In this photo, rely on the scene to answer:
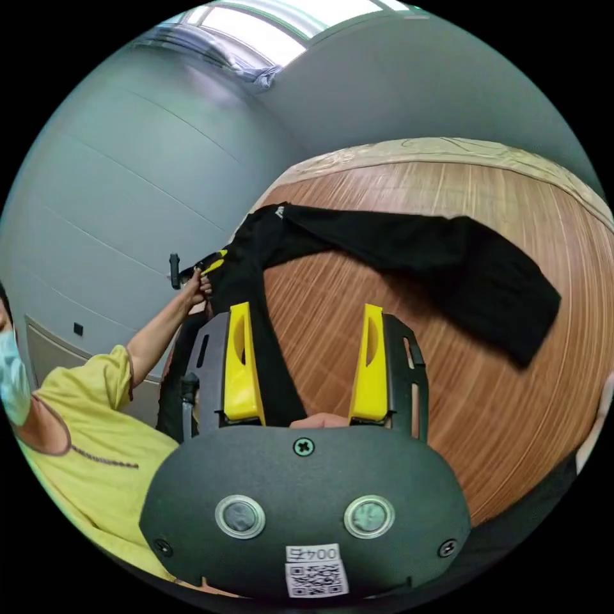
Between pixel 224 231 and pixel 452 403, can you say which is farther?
pixel 224 231

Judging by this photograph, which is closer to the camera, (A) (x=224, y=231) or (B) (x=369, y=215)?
(B) (x=369, y=215)

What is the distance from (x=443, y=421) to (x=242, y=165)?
79.12 inches

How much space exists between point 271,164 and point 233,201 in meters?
0.55

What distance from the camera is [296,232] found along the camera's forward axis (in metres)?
0.49

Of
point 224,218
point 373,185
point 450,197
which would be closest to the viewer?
point 450,197

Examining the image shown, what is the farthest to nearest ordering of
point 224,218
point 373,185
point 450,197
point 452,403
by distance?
1. point 224,218
2. point 373,185
3. point 450,197
4. point 452,403

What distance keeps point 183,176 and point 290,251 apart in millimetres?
1461

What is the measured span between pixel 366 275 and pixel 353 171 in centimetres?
44.8

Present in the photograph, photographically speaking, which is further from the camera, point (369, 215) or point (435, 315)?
point (369, 215)

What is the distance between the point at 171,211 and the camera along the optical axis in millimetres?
1090

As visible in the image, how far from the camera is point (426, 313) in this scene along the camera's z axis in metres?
0.25

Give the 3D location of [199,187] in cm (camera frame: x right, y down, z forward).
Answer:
(-92.7, -106.8, 114.2)

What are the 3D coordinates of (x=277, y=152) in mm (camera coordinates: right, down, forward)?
(-316, -1604, 1364)

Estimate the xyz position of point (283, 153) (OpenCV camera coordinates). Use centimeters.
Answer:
(-25.6, -162.7, 140.0)

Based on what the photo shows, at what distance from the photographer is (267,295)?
1.692 feet

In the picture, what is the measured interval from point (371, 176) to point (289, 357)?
57.6cm

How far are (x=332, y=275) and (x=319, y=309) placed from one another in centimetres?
8.2

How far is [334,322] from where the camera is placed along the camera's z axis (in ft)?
1.17

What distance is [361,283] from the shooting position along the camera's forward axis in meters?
0.35

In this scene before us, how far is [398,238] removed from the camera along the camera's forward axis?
29.4cm

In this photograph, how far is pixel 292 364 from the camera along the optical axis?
0.38 metres

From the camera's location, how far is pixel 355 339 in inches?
12.38
